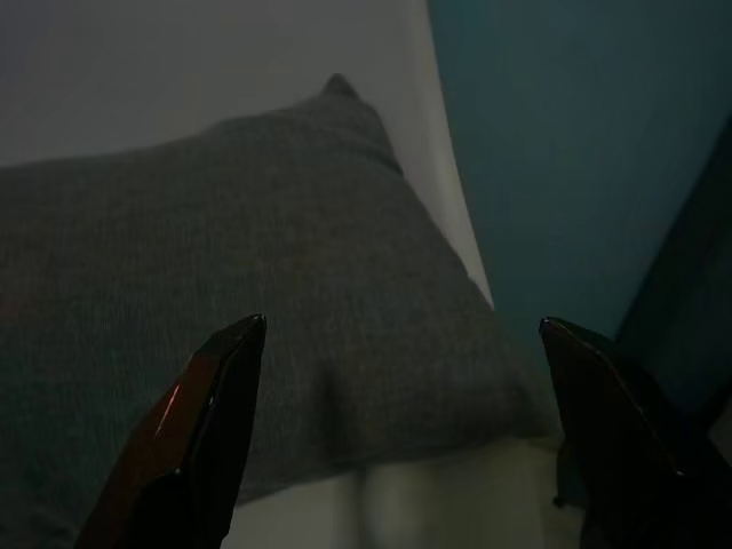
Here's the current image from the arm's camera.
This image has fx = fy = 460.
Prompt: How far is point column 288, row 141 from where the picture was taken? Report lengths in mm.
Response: about 269mm

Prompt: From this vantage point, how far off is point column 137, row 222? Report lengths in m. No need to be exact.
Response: about 0.22m

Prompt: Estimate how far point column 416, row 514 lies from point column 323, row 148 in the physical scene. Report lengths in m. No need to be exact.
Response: about 0.20m

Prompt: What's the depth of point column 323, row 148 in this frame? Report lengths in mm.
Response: about 272mm

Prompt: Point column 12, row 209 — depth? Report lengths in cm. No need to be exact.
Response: about 22cm

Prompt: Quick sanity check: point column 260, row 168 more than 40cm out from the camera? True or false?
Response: false

